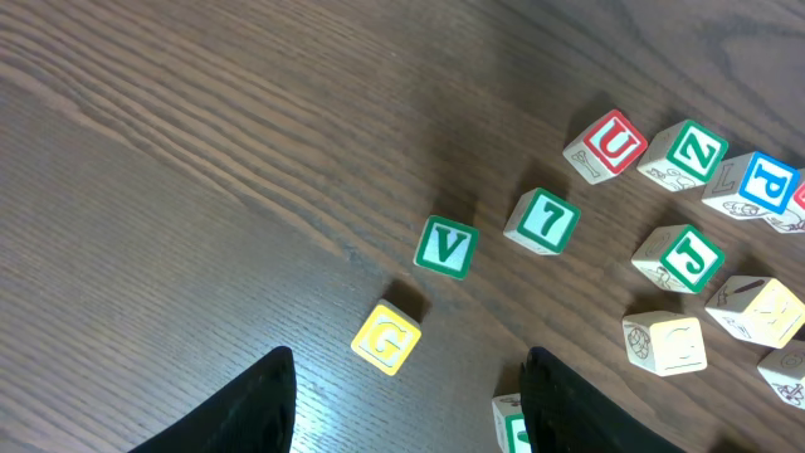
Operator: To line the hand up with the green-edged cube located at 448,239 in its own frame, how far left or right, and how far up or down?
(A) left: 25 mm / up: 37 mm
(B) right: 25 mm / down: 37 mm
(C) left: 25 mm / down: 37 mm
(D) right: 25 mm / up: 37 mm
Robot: B
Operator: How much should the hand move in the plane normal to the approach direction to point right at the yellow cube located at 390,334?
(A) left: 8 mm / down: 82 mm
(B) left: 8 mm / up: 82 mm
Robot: A
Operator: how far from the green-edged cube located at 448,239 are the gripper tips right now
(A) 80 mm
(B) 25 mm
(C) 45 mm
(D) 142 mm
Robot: D
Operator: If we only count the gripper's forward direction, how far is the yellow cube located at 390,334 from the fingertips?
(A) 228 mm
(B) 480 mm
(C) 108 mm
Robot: C
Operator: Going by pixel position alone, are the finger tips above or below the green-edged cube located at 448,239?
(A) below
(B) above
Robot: A
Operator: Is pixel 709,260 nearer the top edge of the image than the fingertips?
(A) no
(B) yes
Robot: B
